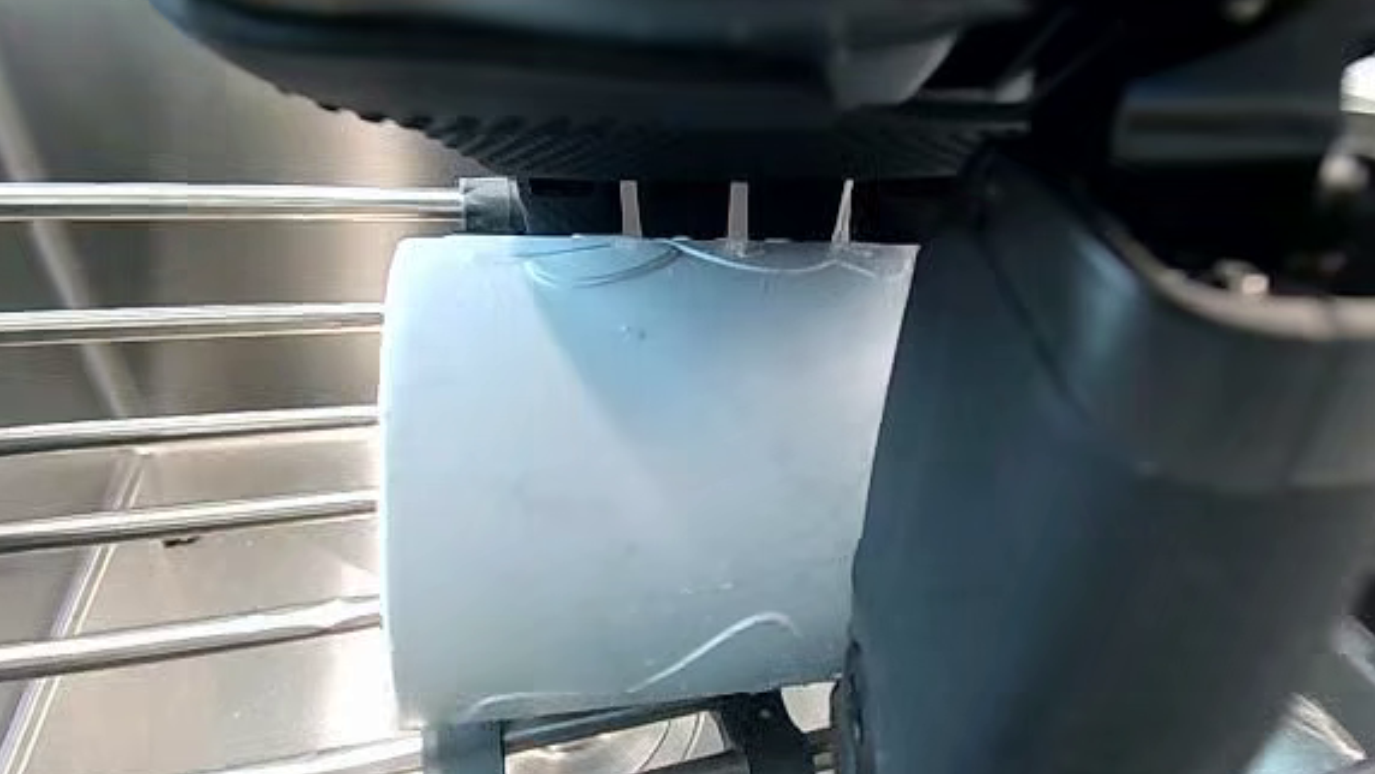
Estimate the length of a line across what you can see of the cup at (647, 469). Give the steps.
True size ~ 5.4 cm
Opposite edges: (647, 241), (647, 705)
Size in pixels = 705 - 241 = 464 px
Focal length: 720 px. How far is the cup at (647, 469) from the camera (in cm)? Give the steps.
Depth = focal length * true size / size in pixels = 720 * 5.4 / 464 = 8.4 cm
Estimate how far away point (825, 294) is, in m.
0.085
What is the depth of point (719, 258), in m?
0.085
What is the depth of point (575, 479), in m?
0.077
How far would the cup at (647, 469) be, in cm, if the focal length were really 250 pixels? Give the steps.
Depth = focal length * true size / size in pixels = 250 * 5.4 / 464 = 2.9 cm
